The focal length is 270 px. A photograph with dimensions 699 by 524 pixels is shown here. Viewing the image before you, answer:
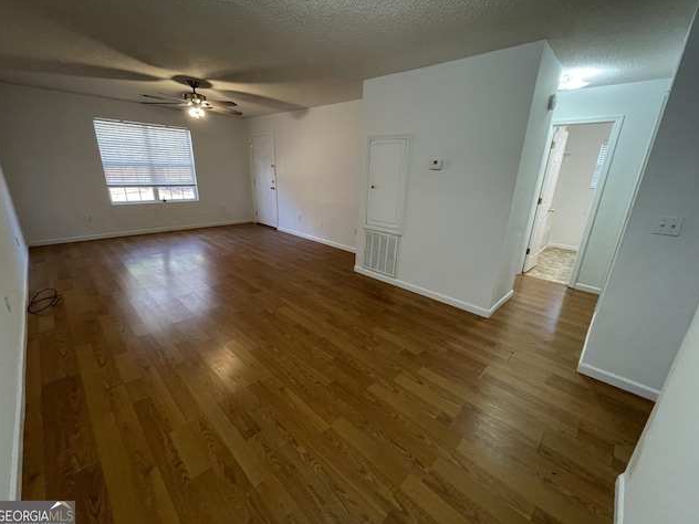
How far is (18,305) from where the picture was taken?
2.26 metres

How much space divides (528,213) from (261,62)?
3367 millimetres

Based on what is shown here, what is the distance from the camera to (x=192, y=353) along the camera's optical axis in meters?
2.12

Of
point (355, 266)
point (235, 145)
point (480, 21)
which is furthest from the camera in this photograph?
point (235, 145)

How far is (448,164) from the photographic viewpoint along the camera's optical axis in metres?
2.80

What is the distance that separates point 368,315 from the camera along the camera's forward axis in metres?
2.80

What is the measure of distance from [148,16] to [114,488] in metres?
3.04

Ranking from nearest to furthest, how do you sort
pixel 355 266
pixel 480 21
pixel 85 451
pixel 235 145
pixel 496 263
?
pixel 85 451 < pixel 480 21 < pixel 496 263 < pixel 355 266 < pixel 235 145

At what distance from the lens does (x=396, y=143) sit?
315cm

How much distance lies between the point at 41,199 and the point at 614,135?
830cm

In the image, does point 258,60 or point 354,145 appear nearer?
point 258,60

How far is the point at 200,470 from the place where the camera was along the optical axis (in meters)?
1.31

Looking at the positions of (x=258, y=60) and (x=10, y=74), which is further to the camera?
(x=10, y=74)

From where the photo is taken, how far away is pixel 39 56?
2.88m

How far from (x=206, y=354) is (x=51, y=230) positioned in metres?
4.89

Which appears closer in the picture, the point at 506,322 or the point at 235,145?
the point at 506,322

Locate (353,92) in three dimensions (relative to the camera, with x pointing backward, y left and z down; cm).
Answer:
(-388, -6, -243)

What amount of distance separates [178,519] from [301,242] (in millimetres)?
4598

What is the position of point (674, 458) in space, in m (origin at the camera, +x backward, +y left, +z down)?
(-0.90, -1.08, 0.65)

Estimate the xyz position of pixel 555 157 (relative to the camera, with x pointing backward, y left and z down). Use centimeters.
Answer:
(-393, -299, -151)

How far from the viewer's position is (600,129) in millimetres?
5042

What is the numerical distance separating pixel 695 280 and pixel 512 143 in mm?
1530

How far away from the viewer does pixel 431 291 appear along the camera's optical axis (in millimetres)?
3226
